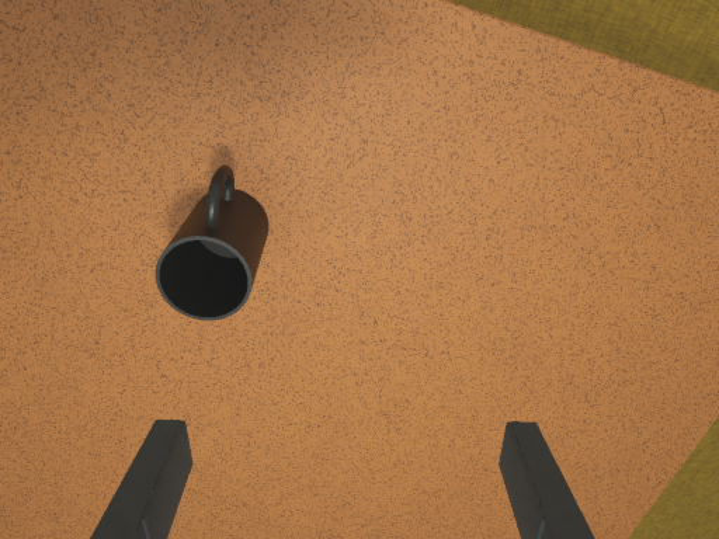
**the depth at the mug seen at [208, 265]?**
48.6cm or so.

**Is point [650, 511] less than 80cm away from where the picture was taken? True or false?**
False

**Taking depth into account, what's the distance between point [388, 40] and the mug seen at [208, 265]?**
Looks like 25.1cm.

**Estimate the distance from the camera to point [405, 532].**
I'd say 70.3cm.

**Length of the straight line joining point [650, 511] and point [589, 510]?**
Just about 132.0cm.

**Checking: how far is point [468, 462] from my camera right now?**
That's 65.1cm.

